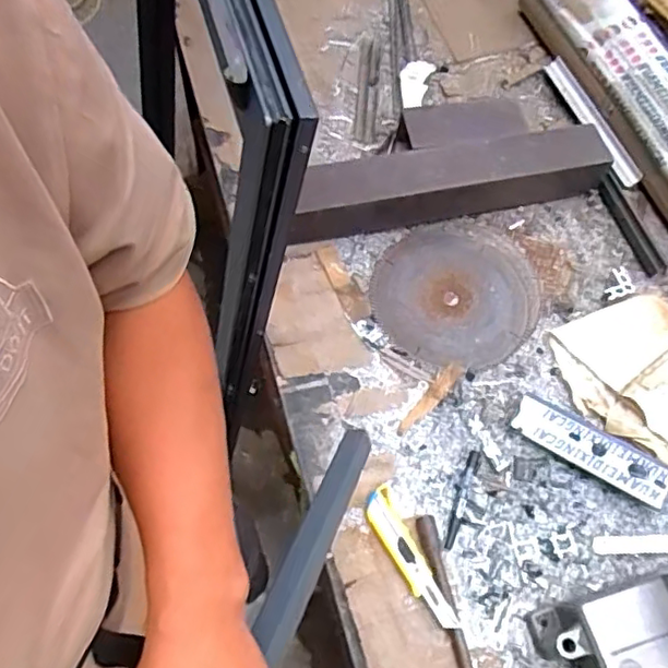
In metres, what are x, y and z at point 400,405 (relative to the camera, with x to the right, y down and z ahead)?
(0.092, 0.099, 0.926)

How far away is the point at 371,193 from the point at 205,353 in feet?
1.89

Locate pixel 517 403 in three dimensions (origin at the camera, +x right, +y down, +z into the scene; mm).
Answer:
(256, 97, 928)

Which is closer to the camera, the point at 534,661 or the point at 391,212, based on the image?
the point at 534,661

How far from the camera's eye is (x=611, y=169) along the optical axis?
1072 mm

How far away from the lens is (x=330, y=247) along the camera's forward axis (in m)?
1.02

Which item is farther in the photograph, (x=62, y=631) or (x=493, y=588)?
(x=493, y=588)

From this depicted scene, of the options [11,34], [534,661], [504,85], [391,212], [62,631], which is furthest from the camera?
[504,85]

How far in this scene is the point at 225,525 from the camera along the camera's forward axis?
0.43 metres

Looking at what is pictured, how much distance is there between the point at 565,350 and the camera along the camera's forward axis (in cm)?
98.1

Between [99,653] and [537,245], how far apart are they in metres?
0.86

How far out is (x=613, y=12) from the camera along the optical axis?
3.598ft

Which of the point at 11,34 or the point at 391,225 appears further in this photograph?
the point at 391,225

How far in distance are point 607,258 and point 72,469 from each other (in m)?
0.93

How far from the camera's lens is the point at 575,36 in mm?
1142

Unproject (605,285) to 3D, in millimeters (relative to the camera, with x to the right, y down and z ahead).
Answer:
(421, -75, 1036)

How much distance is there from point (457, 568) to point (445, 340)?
0.32m

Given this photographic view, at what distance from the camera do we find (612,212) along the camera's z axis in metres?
1.09

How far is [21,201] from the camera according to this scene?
0.27 meters

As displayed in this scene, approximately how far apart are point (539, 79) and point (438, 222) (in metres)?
0.35

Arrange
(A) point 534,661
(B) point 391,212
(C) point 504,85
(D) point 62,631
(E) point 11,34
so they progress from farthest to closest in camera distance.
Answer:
(C) point 504,85
(B) point 391,212
(A) point 534,661
(D) point 62,631
(E) point 11,34

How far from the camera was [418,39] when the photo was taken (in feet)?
4.09

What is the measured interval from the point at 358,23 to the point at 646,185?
1.975ft
